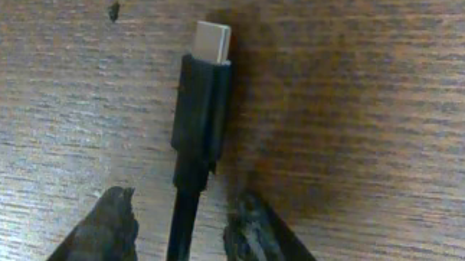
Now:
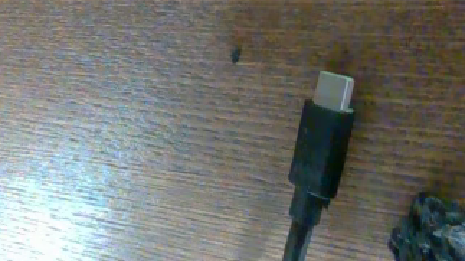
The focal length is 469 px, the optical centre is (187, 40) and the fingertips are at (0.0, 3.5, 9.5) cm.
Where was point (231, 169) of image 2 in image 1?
[123, 139]
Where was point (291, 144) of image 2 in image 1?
[174, 106]
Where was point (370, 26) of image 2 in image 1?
out of view
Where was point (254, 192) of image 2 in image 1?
[148, 163]
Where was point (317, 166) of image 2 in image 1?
[197, 128]
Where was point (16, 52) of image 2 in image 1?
out of view
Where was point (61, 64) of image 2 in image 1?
out of view
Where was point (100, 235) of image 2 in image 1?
[7, 221]
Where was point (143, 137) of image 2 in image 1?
[34, 111]
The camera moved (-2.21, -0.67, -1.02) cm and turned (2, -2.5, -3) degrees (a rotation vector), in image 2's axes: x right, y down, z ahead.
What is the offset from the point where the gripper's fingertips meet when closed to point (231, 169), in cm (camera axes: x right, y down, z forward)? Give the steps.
Same point in image 1: (123, 139)
Lens distortion: small
With the camera's turn undone = (123, 139) rotated by (-2, 2.5, 3) degrees = (138, 153)
Shift in x = 138 − 231 = -93 px
Pixels from centre = 138 − 187 = -49 px
Depth = (focal length × move right − pixels from centre × move ahead) ÷ shift = (469 × (-2.21) − (-49) × (-1.02)) ÷ (-93) = (-1036.49 − 49.98) ÷ (-93) = -1086.47 ÷ (-93) = 11.7 cm
Right of the camera = (x − centre x) × depth ÷ focal length = (231 − 187) × 11.7 ÷ 469 = 1.1 cm
Down from the camera = (y − centre y) × depth ÷ focal length = (169 − 40) × 11.7 ÷ 469 = 3.2 cm
Offset = (right, down, depth) − fingertips = (1.1, 3.2, 11.7) − (0.0, 3.5, 9.5) = (1.1, -0.3, 2.2) cm
Between the fingers? no
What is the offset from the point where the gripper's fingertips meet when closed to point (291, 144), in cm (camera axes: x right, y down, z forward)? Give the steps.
Same point in image 1: (174, 106)
Lens distortion: small
With the camera's turn undone = (174, 106) rotated by (-2, 2.5, 3) degrees = (191, 123)
Shift in x = 191 − 291 = -100 px
Pixels from centre = 191 − 187 = 4 px
Depth = (focal length × move right − pixels from centre × move ahead) ÷ shift = (469 × (-2.21) − 4 × (-1.02)) ÷ (-100) = (-1036.49 − (-4.08)) ÷ (-100) = -1032.41 ÷ (-100) = 10.3 cm
Right of the camera = (x − centre x) × depth ÷ focal length = (291 − 187) × 10.3 ÷ 469 = 2.3 cm
Down from the camera = (y − centre y) × depth ÷ focal length = (144 − 40) × 10.3 ÷ 469 = 2.3 cm
Offset = (right, down, depth) − fingertips = (2.3, 2.3, 10.3) − (0.0, 3.5, 9.5) = (2.3, -1.2, 0.8) cm
Between the fingers? maybe
